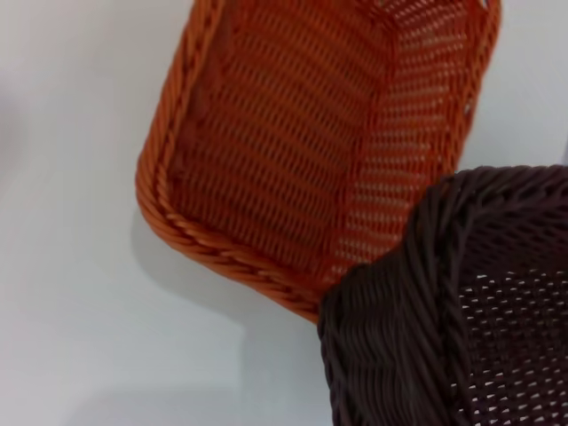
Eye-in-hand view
Find the distance between the surface at (321, 43) and the surface at (94, 143). Give it in inches. Roughly is fine. Tell me briefly.
=> 7 in
Work out how far the orange basket located at (292, 133) is from the camera's viewpoint. Give it in inches. Roughly is fine. Tell me briefly.
=> It's about 16 in away.
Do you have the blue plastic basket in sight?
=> no
need distance the surface at (17, 28) to the surface at (432, 40)
Give it in inches. Roughly is fine. Tell me briefly.
=> roughly 12 in
